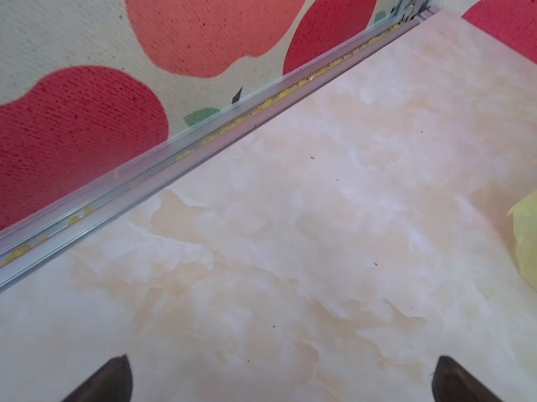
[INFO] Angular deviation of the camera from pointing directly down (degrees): 34°
